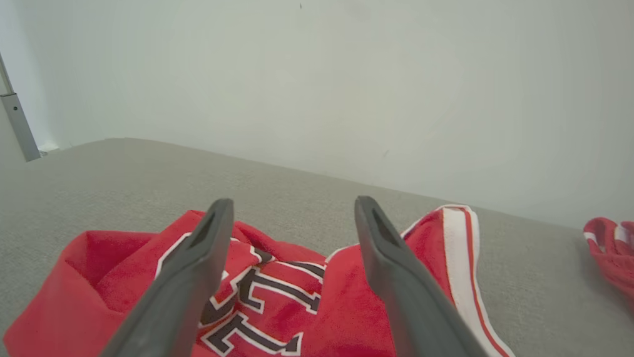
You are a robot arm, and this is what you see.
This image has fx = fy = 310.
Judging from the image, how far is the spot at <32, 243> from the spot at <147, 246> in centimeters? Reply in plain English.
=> The distance is about 20.1 centimeters.
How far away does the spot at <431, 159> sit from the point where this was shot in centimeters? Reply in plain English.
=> The depth is 56.3 centimeters.
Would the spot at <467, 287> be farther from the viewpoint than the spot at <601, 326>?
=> no
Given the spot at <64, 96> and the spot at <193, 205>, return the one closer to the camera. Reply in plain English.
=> The spot at <193, 205> sits closer.
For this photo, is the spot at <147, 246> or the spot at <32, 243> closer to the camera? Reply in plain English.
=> That's the spot at <147, 246>.
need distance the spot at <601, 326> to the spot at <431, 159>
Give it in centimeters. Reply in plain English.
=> About 36.8 centimeters, straight-line.
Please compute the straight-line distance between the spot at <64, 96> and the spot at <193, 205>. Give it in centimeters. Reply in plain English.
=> Just about 89.8 centimeters.
